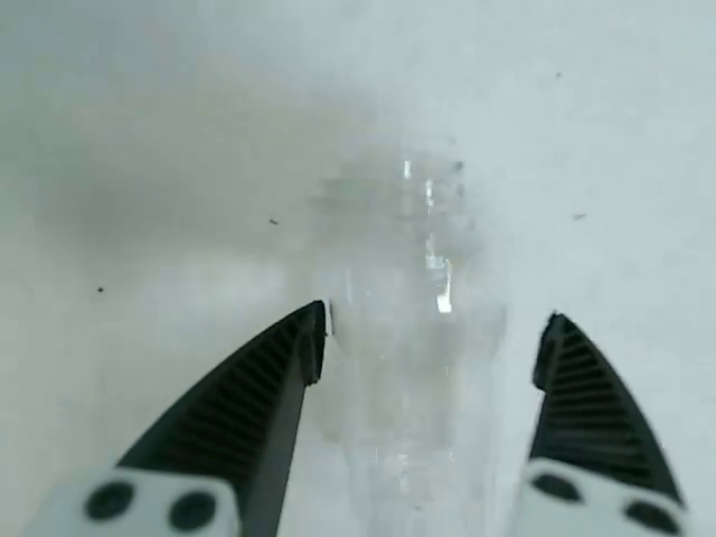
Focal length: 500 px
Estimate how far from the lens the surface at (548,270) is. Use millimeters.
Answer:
133 mm
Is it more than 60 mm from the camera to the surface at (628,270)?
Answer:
Yep
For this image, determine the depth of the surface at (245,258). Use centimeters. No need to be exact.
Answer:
13 cm
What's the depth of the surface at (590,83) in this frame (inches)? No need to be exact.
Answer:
4 in
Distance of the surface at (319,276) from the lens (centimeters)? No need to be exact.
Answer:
13 cm
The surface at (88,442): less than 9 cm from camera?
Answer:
Nope
